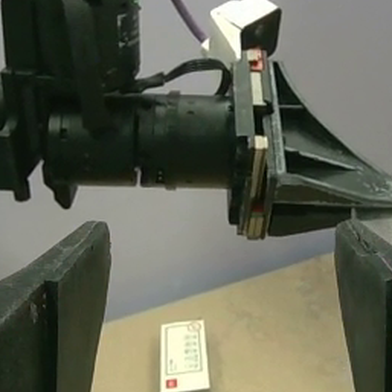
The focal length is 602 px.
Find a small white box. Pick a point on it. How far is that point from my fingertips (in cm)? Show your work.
Where the fingertips would meet: at (222, 232), depth ~ 15.0 cm
Small white box: at (186, 362), depth ~ 69.6 cm
Ahead = object depth - fingertip depth = 69.6 - 15.0 = 54.6 cm
Right of the fingertips ~ -4.5 cm
Down from the fingertips ~ 21.0 cm
Total distance = sqrt(ahead**2 + right**2 + down**2) = sqrt(54.6**2 + (-4.5)**2 + 21.0**2) = 58.7 cm
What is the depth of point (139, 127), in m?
0.339
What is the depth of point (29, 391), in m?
0.088
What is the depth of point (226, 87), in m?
0.380
